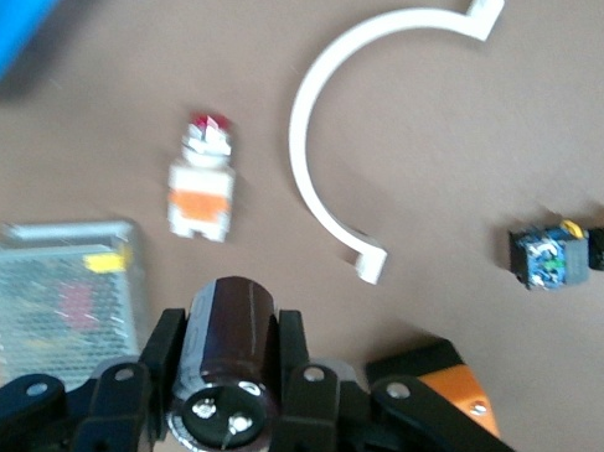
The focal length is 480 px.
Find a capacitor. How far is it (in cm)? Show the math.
Position in the image: (225, 404)
Edge pixels: (179, 358), (278, 377)
Span in pixels = sqrt((278 - 179)^2 + (377 - 358)^2) = 101 px
Real span: about 2.6 cm
Depth = focal length * real span / span in pixels = 480 * 2.6 / 101 = 12.4 cm
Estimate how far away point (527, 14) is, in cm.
30.2
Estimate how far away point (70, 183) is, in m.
0.34
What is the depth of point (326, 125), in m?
0.32
